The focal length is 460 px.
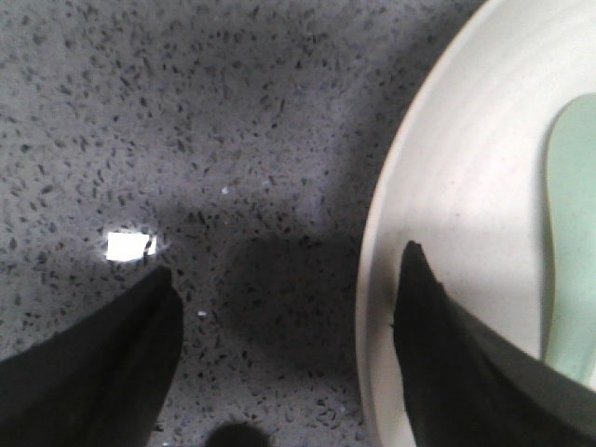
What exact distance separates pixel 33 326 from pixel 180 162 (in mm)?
65

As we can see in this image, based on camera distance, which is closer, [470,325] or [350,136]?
[470,325]

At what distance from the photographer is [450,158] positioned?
0.456ft

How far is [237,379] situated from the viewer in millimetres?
143

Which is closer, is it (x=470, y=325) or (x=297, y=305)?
(x=470, y=325)

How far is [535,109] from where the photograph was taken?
14.3 centimetres

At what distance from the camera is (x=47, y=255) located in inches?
5.38

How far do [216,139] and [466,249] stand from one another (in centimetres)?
8.6

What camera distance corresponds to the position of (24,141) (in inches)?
5.29

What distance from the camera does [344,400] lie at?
145mm

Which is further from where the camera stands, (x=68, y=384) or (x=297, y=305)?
(x=297, y=305)

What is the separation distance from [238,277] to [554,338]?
10.5 centimetres

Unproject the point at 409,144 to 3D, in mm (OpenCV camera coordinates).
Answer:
(29, -15, 120)

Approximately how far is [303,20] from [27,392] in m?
0.117

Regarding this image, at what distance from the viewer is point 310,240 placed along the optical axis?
0.466 feet

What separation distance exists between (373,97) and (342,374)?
8.8cm

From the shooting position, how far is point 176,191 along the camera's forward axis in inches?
5.44

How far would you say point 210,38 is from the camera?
0.137 metres

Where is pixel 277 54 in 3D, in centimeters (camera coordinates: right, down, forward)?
(-0.7, -4.5, 13.8)

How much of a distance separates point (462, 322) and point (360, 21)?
0.094 metres

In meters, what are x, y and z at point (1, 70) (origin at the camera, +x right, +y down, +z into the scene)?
(-0.086, -0.038, 0.133)
